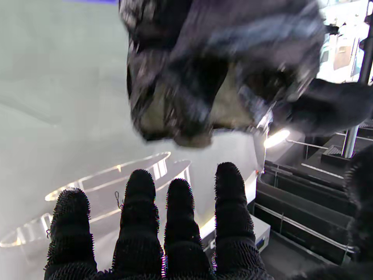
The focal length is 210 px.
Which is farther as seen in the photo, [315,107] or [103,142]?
[103,142]

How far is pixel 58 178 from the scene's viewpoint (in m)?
0.502

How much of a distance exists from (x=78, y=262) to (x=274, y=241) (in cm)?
319.9

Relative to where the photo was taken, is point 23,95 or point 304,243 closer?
point 23,95

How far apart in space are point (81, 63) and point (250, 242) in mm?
545

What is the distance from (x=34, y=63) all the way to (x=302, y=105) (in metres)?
0.503

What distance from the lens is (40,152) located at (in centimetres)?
46.6

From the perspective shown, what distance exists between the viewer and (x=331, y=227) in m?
2.407

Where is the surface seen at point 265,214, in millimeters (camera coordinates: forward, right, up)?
(2989, 1107, -1040)

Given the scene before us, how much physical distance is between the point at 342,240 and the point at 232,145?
7.185 feet

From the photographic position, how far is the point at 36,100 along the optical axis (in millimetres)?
445

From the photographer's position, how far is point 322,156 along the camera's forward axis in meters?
4.061

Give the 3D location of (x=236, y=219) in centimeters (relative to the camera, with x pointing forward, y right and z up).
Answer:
(10.1, 2.4, -3.8)

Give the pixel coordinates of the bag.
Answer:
[209, 70]

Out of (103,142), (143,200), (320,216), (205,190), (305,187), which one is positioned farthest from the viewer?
(305,187)

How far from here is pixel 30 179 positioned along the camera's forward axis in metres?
0.461

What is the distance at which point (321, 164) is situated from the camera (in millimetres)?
3845

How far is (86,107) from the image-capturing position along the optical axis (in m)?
0.523
